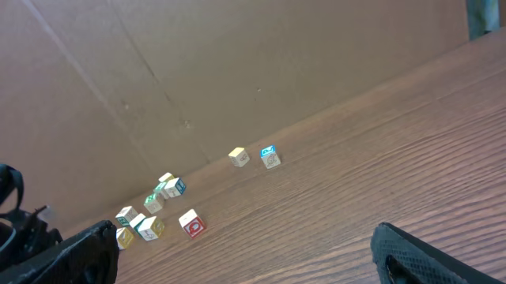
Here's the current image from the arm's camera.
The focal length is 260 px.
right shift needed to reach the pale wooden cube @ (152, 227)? No.
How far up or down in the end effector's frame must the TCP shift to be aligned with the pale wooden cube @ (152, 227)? Down by 26.8 cm.
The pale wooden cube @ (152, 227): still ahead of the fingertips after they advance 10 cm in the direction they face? Yes.
